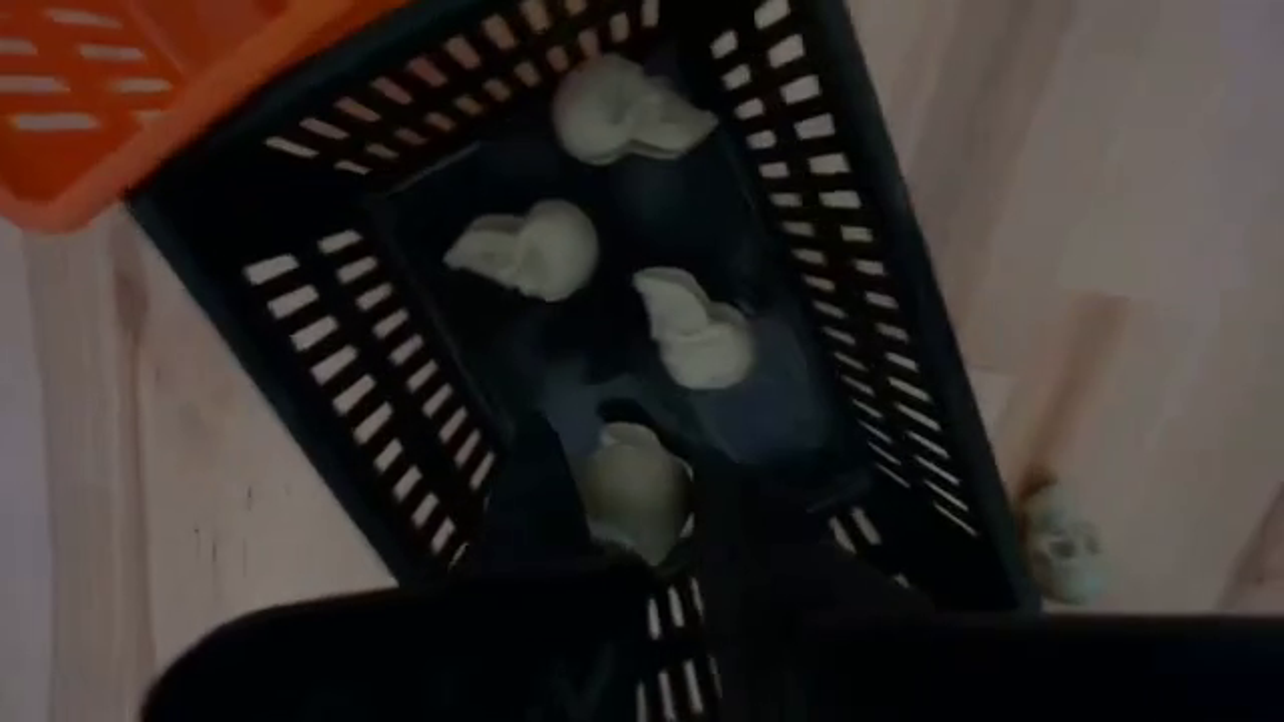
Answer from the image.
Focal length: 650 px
The small whitish trinket at <532, 251> is approximately 1.1 inches in width.
